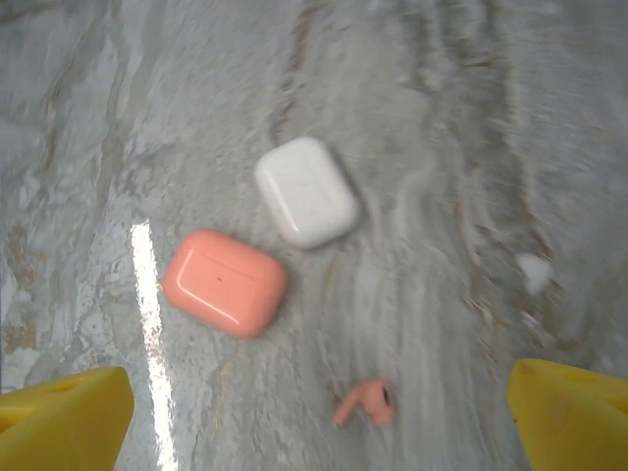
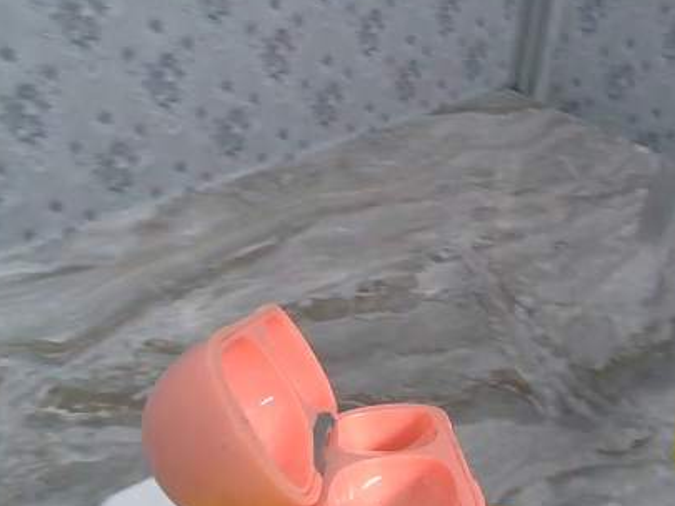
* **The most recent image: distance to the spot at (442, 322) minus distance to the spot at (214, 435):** 41 cm.
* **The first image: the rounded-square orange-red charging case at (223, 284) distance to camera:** 19 cm.
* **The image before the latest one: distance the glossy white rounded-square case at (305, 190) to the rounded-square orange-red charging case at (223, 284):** 6 cm.
